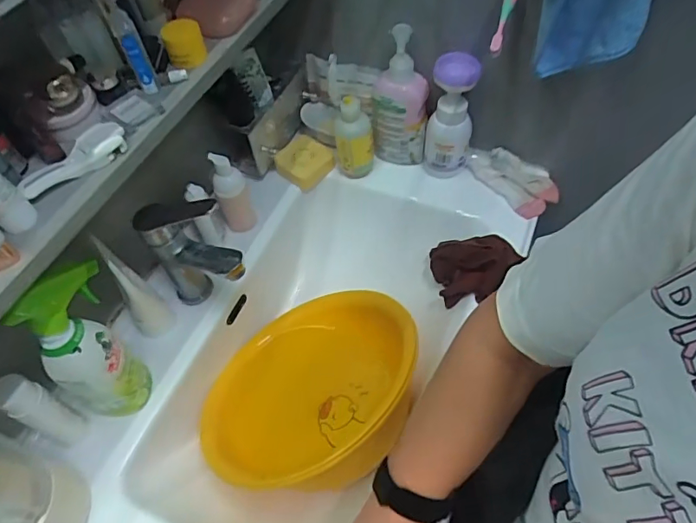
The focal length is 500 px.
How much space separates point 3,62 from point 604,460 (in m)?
0.528

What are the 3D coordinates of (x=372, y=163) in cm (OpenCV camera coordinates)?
(4.2, -16.8, 85.2)

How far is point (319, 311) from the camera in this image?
789 mm

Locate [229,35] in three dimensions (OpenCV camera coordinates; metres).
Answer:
(-0.134, -0.255, 0.563)

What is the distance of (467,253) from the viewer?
0.739 metres

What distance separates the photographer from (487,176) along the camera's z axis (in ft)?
2.722

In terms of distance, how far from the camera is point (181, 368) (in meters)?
0.712

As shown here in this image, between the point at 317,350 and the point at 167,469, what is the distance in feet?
0.875

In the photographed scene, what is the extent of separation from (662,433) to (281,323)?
61.5 centimetres

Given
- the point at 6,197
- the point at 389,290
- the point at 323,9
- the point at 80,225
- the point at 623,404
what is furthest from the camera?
the point at 389,290

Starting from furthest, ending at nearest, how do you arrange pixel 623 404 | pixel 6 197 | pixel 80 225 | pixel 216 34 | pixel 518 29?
pixel 518 29 → pixel 216 34 → pixel 80 225 → pixel 6 197 → pixel 623 404

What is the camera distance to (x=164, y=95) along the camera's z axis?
488mm

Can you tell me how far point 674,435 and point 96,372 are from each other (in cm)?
53.9

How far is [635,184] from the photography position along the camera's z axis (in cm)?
28.2

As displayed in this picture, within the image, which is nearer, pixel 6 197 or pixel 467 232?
pixel 6 197

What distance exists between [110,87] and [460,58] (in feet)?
1.554

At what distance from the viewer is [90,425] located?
2.073ft

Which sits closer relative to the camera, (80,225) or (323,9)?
(80,225)

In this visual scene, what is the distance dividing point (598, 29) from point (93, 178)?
0.550 meters

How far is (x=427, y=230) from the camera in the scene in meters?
0.835

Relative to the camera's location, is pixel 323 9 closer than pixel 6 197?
No

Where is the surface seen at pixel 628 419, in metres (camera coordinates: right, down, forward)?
(0.142, 0.080, 0.252)

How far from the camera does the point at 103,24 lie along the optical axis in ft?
1.547
